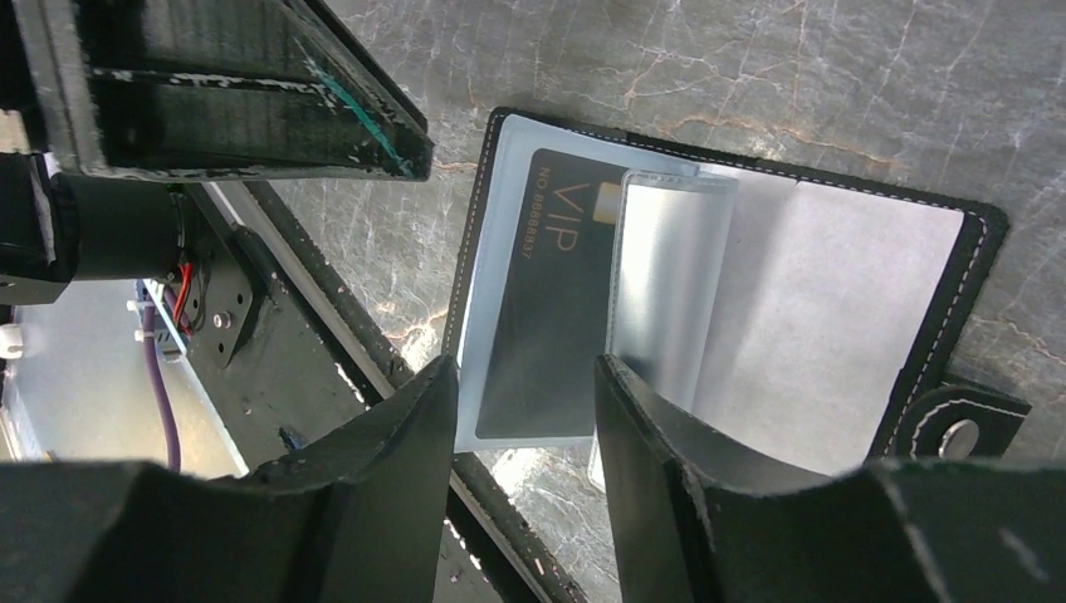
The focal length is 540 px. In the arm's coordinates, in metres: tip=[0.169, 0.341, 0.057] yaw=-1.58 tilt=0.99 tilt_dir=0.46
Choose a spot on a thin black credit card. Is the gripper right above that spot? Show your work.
Thin black credit card: pixel (549, 339)
Spot straight below the gripper: (577, 354)
Offset right in the image ≈ -0.008 m
Offset up in the image ≈ 0.004 m
Image right, in the arm's axes = (cos(yaw), sin(yaw)) = (cos(-1.58), sin(-1.58)) = (-0.009, -1.000)
Image up, in the arm's axes = (-sin(yaw), cos(yaw)) = (1.000, -0.009)
Move = offset right * image right + offset up * image up = -0.008 * (-0.009, -1.000) + 0.004 * (1.000, -0.009) = (0.004, 0.008) m
Goal = tip + move = (0.169, 0.341) + (0.004, 0.008) = (0.173, 0.349) m
Distance to move = sqrt(0.004^2 + 0.008^2) = 0.009 m
Lined up (within 0.02 m)? 0.009 < 0.02, so yes
